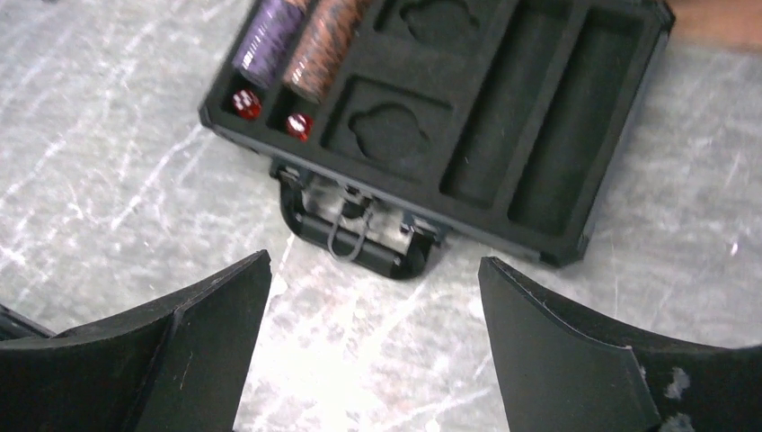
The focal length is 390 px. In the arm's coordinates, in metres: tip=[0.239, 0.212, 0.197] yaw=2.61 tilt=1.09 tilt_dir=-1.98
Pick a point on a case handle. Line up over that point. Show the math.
Case handle: at (398, 265)
Where the gripper would land: (433, 281)
Offset right in the picture ≈ -0.024 m
Offset up in the picture ≈ 0.011 m
Picture right, in the arm's axes = (cos(yaw), sin(yaw)) = (cos(2.61), sin(2.61)) = (-0.862, 0.507)
Picture up, in the arm's axes = (-sin(yaw), cos(yaw)) = (-0.507, -0.862)
Move = offset right × picture right + offset up × picture up = -0.024 × (-0.862, 0.507) + 0.011 × (-0.507, -0.862) = (0.015, -0.022) m
Target = tip + move = (0.239, 0.212) + (0.015, -0.022) = (0.254, 0.190) m
Length of the move = √(0.015² + (-0.022)²) = 0.027 m
Lined up to begin with (within 0.02 m)? 0.027 ≥ 0.02, so no
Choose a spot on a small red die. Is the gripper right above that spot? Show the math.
Small red die: at (247, 103)
Where the gripper would land: (433, 281)
Offset right in the picture ≈ -0.152 m
Offset up in the picture ≈ 0.153 m
Picture right, in the arm's axes = (cos(yaw), sin(yaw)) = (cos(2.61), sin(2.61)) = (-0.862, 0.507)
Picture up, in the arm's axes = (-sin(yaw), cos(yaw)) = (-0.507, -0.862)
Move = offset right × picture right + offset up × picture up = -0.152 × (-0.862, 0.507) + 0.153 × (-0.507, -0.862) = (0.053, -0.209) m
Target = tip + move = (0.239, 0.212) + (0.053, -0.209) = (0.292, 0.003) m
Length of the move = √(0.053² + (-0.209)²) = 0.216 m
Lined up (within 0.02 m)? 0.216 ≥ 0.02, so no
